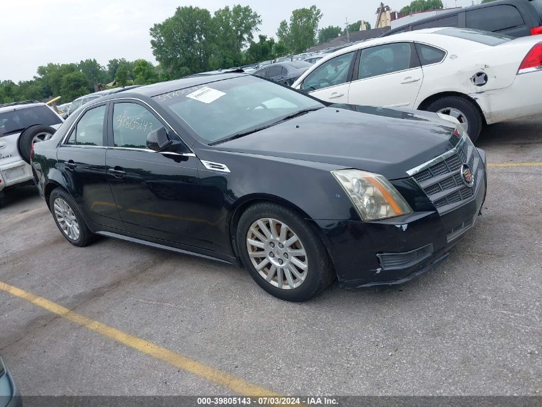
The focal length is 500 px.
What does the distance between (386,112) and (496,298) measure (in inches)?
72.2

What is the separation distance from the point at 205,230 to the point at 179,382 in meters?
1.29

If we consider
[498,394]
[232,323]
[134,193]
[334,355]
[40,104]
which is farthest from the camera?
[40,104]

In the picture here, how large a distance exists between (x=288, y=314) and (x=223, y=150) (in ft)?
4.29

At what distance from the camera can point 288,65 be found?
60.5ft

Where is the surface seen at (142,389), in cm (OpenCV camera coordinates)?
(-76, 111, 299)

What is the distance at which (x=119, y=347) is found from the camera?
3.52 metres

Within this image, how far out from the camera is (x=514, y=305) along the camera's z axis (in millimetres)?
3085

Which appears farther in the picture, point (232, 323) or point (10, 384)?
point (232, 323)

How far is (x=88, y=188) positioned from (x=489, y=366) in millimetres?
3942

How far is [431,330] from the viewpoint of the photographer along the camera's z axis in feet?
9.91

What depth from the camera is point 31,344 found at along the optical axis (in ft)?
12.5

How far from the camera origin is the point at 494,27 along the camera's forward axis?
28.6 ft

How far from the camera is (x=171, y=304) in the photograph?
13.1ft

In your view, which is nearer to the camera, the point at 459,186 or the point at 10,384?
the point at 10,384

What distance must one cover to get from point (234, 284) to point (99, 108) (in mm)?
2321

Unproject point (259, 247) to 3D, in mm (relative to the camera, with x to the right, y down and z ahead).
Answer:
(-81, 313, 3609)

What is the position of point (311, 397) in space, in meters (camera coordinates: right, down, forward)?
(0.21, 1.02, 2.66)

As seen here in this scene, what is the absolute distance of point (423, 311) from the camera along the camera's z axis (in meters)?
3.22

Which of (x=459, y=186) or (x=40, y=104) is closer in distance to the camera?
(x=459, y=186)

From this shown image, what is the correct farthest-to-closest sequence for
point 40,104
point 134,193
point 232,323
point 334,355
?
1. point 40,104
2. point 134,193
3. point 232,323
4. point 334,355

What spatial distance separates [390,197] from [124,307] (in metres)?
2.35

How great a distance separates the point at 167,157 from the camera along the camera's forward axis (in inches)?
162
